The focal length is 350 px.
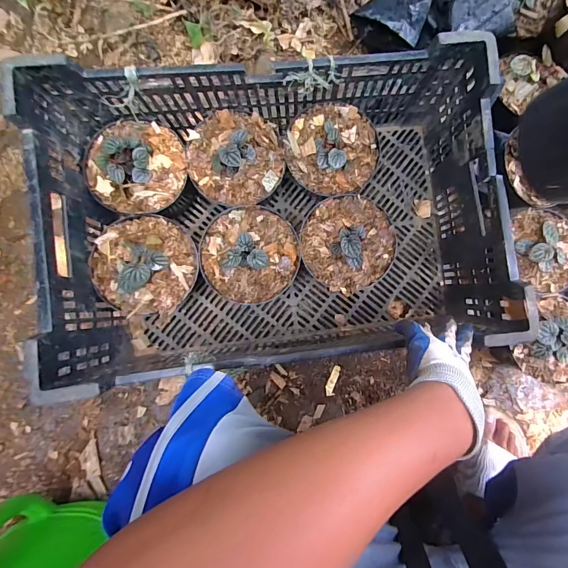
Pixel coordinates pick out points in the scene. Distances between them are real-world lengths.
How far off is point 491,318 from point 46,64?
2.131ft

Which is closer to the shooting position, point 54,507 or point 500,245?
point 500,245

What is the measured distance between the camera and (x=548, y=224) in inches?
21.69

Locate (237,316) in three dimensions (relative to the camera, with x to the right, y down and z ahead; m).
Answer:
(-0.077, 0.057, 0.639)

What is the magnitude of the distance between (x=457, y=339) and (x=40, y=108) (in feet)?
1.944

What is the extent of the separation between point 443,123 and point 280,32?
36.7cm

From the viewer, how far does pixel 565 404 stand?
2.018ft

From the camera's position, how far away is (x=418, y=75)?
1.568 feet

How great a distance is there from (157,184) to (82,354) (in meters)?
0.253

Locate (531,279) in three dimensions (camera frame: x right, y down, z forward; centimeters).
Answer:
(41.7, -0.8, 54.7)

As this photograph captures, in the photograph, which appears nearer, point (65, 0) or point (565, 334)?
point (565, 334)

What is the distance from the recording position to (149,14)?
2.319 feet

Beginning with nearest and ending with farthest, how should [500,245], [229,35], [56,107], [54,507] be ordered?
[500,245]
[56,107]
[54,507]
[229,35]

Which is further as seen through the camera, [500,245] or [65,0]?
[65,0]

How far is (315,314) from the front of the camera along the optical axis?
636mm

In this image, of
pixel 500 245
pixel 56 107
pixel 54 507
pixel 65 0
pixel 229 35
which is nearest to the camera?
pixel 500 245

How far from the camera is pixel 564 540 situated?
28.1cm

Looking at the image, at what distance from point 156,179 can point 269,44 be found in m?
0.352

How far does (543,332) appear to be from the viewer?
20.35 inches

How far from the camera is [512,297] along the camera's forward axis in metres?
0.427

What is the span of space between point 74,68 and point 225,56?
0.311m

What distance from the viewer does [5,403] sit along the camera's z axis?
633 mm

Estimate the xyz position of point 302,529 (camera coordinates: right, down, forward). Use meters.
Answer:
(0.011, 0.130, 0.190)
